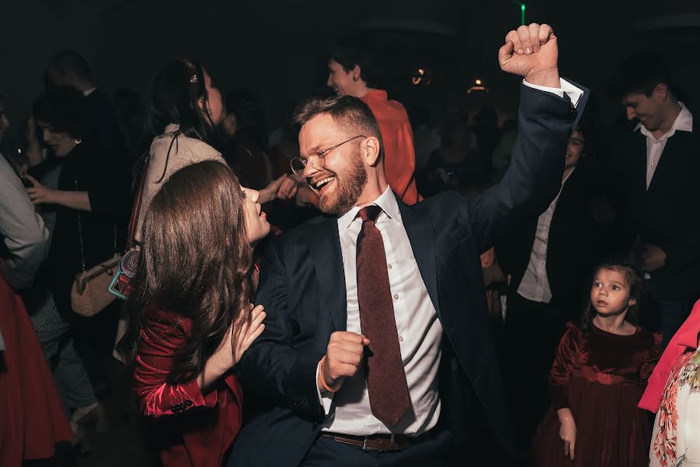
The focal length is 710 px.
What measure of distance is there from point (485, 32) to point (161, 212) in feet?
25.4

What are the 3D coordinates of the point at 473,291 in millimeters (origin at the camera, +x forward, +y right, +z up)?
(1907, 329, -155)

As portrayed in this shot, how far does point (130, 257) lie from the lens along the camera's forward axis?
2473 millimetres

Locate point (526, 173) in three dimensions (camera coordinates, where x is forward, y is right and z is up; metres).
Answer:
(1.73, 0.43, 0.15)

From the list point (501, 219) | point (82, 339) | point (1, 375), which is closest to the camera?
point (501, 219)

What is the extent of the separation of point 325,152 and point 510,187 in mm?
552

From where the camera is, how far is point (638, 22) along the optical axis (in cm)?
827

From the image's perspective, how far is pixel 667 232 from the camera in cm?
315

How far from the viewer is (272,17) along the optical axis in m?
8.20

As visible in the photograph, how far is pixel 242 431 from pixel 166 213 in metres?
0.65

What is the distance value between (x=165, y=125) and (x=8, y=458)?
140cm

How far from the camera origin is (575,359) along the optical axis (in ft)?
9.07

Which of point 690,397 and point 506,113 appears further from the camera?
point 506,113

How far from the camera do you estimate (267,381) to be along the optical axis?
6.07 ft

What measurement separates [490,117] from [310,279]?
177 inches

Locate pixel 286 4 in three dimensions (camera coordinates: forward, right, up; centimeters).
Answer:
(820, -72, 263)

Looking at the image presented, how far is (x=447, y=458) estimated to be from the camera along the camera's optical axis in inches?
78.8

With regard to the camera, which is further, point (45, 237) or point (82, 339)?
point (82, 339)

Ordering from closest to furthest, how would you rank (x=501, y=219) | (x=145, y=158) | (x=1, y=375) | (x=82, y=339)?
1. (x=501, y=219)
2. (x=1, y=375)
3. (x=145, y=158)
4. (x=82, y=339)

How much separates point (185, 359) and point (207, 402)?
0.45 ft

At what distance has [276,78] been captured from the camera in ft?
27.5

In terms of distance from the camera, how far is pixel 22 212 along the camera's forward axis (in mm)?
2584
